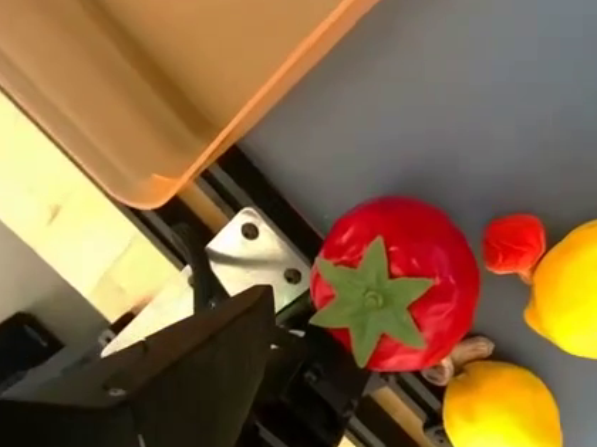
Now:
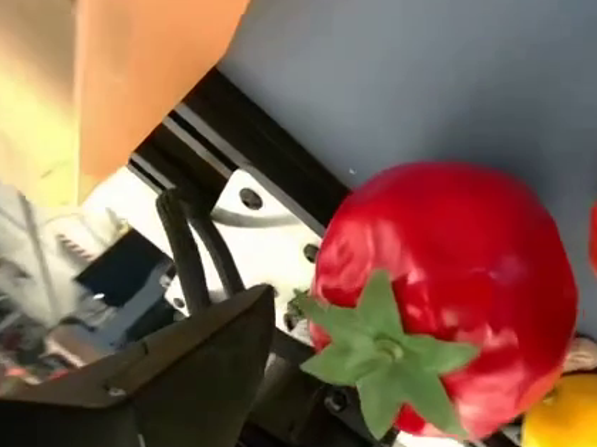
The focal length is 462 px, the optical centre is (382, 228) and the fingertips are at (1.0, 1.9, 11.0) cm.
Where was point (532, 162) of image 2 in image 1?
[446, 204]
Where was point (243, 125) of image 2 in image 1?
[251, 185]
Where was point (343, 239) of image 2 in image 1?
[348, 231]
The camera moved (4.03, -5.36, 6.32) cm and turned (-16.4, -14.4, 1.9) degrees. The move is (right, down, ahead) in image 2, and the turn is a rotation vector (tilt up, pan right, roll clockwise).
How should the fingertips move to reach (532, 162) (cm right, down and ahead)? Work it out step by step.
Match in image 1: (446, 204)
Lens distortion: small
Without the rotation = (446, 204) rotated by (16.4, 14.4, -1.9) degrees = (577, 53)
Disparity in y = 53 - 162 = -109 px
Pixels from centre = 53 - 228 = -175 px
Depth = (focal length × move down - pixels from centre × move ahead) / disparity = (462 × (-5.36) - (-175) × 6.32) / (-109) = (-2476.32 - (-1106)) / (-109) = -1370.32 / (-109) = 12.6 cm
Right of the camera = (x - centre x) × depth / focal length = (532 - 382) × 12.6 / 462 = 4.1 cm
Down from the camera = (y - centre y) × depth / focal length = (162 - 228) × 12.6 / 462 = -1.8 cm
From the fingertips = (right, down, depth) - fingertips = (4.1, -1.8, 12.6) - (1.0, 1.9, 11.0) = (3.1, -3.7, 1.6) cm
Is that point where the fingertips would close? no
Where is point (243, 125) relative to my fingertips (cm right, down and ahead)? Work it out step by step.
Match in image 1: (251, 185)
Lens distortion: small
Without the rotation = (251, 185) rotated by (16.4, 14.4, -1.9) degrees = (363, 51)
Disparity in x = 363 - 243 = 120 px
Pixels from centre = 363 - 382 = -19 px
Depth = (focal length × move right - pixels from centre × move ahead) / disparity = (462 × 4.03 - (-19) × 6.32) / 120 = (1861.86 - (-120.08)) / 120 = 1981.94 / 120 = 16.5 cm
Right of the camera = (x - centre x) × depth / focal length = (243 - 382) × 16.5 / 462 = -5.0 cm
Down from the camera = (y - centre y) × depth / focal length = (125 - 228) × 16.5 / 462 = -3.7 cm
From the fingertips = (right, down, depth) - fingertips = (-5.0, -3.7, 16.5) - (1.0, 1.9, 11.0) = (-6.0, -5.6, 5.5) cm
Is that point where the fingertips would close? no
